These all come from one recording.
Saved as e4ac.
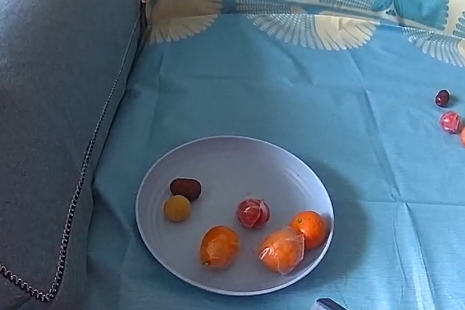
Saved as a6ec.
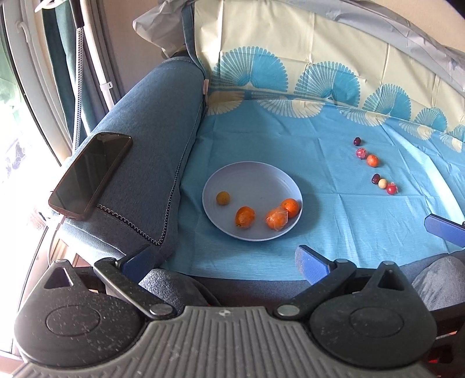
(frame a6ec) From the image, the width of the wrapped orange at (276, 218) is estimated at 3.9 cm.
